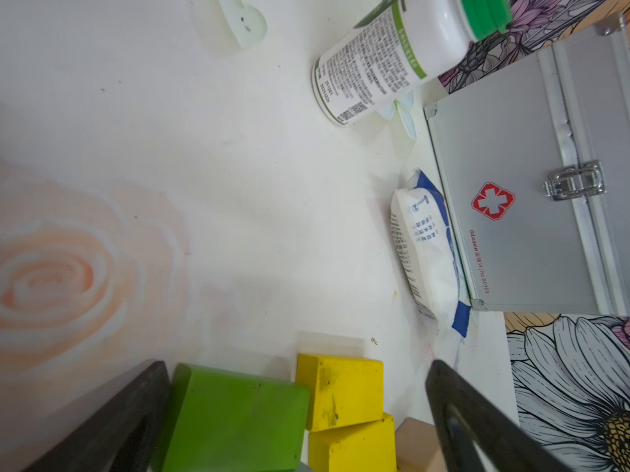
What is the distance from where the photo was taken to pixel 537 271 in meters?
0.300

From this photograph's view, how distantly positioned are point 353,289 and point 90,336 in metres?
0.143

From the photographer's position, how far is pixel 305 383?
133mm

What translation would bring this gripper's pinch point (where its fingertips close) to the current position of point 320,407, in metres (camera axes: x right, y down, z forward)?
(0.008, 0.029, 0.033)

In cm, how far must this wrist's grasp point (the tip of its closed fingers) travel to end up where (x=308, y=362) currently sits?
4.2

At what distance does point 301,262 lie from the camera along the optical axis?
0.506 feet

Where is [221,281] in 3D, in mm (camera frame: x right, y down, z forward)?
(-43, 19, 118)

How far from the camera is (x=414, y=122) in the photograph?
12.30 inches

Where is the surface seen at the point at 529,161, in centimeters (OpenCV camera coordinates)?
(22.1, -7.2, 28.5)

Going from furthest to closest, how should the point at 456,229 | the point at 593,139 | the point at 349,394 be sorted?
the point at 456,229
the point at 593,139
the point at 349,394

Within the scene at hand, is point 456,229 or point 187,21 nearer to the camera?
point 187,21

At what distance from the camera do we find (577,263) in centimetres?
27.8

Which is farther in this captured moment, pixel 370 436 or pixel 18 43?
pixel 370 436

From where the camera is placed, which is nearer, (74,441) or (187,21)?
(74,441)

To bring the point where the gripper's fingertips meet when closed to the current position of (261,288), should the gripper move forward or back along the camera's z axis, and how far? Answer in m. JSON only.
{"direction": "forward", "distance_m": 0.036}

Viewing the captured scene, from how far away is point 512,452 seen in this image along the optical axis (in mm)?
64

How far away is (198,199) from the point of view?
115 mm

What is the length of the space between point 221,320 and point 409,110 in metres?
0.295

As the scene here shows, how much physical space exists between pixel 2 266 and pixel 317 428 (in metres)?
0.131

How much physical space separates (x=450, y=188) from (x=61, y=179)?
0.363m

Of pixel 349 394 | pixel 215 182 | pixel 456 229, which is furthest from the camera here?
pixel 456 229

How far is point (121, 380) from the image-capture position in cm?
8.8

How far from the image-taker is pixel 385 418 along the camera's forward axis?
0.168 m

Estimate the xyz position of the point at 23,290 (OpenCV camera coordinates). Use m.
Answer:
(-0.086, 0.015, 0.073)

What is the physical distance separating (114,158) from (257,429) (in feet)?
0.370

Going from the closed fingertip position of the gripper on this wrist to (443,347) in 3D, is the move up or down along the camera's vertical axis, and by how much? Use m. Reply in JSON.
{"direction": "down", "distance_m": 0.035}

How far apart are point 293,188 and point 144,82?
0.085 meters
